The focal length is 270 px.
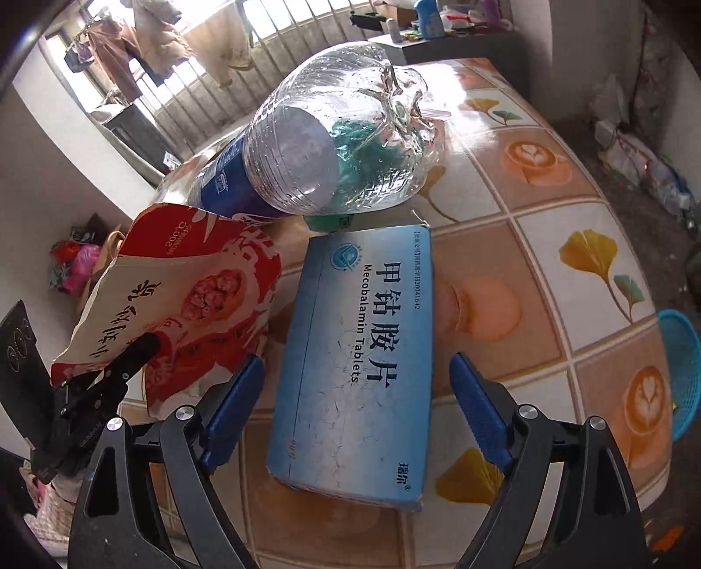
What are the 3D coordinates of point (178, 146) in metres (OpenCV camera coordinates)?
(-1.642, -1.282, 1.797)

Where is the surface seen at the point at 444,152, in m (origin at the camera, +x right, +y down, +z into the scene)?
(0.074, -0.116, 0.204)

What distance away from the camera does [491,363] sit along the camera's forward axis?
0.405 ft

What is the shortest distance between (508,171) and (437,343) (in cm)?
14.7

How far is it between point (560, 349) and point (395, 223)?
135 millimetres

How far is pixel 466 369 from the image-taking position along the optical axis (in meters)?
0.097

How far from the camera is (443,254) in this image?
16.2 centimetres

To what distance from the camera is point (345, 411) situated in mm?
105

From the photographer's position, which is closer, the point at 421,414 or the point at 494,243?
the point at 421,414

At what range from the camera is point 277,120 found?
94mm

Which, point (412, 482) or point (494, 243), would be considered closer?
point (412, 482)

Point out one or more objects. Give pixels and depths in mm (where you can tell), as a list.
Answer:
- snack bag (184,297)
- blue tablet box (355,359): 115 mm
- tabletop (548,245): 139 mm

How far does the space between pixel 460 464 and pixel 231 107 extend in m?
2.650

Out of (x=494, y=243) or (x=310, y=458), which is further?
(x=494, y=243)

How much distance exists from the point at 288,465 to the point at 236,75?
252.7 cm

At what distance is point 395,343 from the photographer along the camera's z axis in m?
0.112

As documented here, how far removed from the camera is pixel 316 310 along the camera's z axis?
13.4 cm

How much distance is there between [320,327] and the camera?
0.128m
